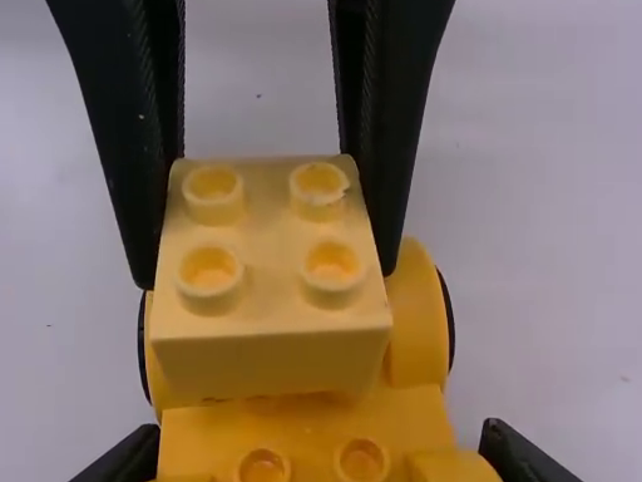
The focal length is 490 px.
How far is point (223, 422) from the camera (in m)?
0.086
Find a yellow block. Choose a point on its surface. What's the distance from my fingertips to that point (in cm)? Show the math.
Where the fingertips would meet: pixel (321, 451), depth: about 9.5 cm
Yellow block: pixel (270, 305), depth: about 6.9 cm
Forward = object depth - fingertip depth = 6.9 - 9.5 = -2.6 cm
Right of the fingertips: about -0.7 cm
Down from the fingertips: about -3.0 cm
Straight-line distance = sqrt(forward^2 + right^2 + down^2) = sqrt((-2.6)^2 + (-0.7)^2 + (-3.0)^2) = 4.0 cm
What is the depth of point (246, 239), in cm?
7.5
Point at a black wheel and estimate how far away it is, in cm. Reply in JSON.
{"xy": [448, 303], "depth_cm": 9.9}
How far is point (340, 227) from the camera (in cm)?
7.6
